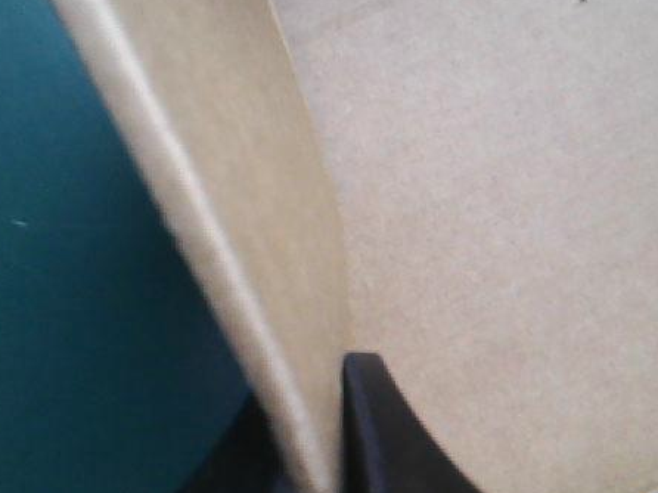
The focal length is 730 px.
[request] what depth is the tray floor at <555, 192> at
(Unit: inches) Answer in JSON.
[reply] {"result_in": 8.2}
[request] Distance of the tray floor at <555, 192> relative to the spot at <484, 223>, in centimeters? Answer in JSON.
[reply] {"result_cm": 2.2}
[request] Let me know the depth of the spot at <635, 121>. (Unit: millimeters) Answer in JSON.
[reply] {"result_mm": 208}
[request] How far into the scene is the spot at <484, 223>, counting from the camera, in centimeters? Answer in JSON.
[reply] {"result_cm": 20.9}
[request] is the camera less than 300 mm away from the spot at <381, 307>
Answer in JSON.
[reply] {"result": true}
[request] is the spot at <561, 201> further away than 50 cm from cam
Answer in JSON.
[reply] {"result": false}
